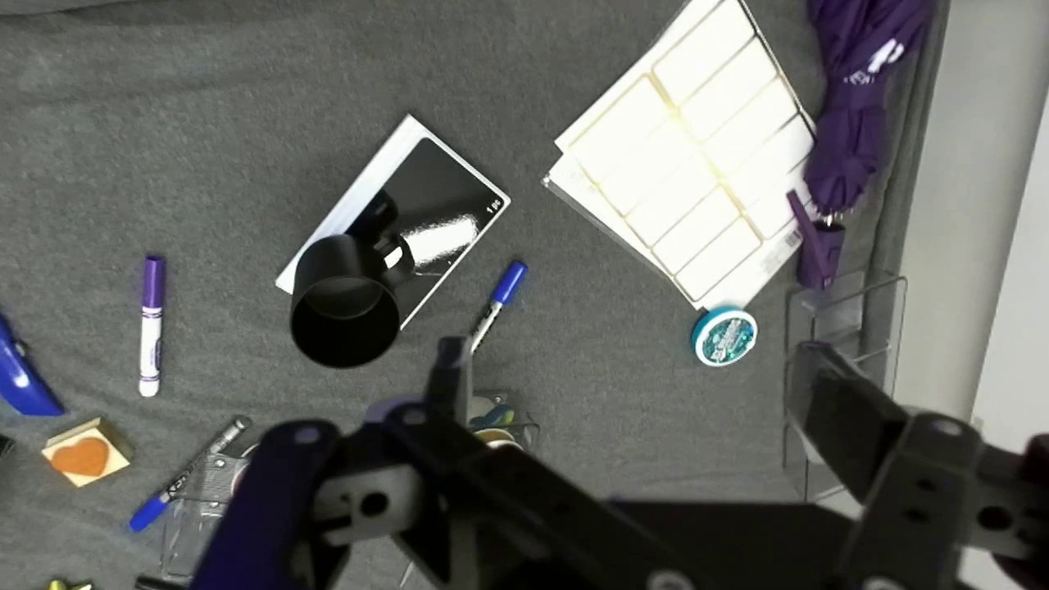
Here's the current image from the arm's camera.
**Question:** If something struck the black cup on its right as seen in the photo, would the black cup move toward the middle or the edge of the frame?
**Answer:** the edge

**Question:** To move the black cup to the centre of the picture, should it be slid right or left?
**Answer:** right

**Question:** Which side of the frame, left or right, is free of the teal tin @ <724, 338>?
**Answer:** left

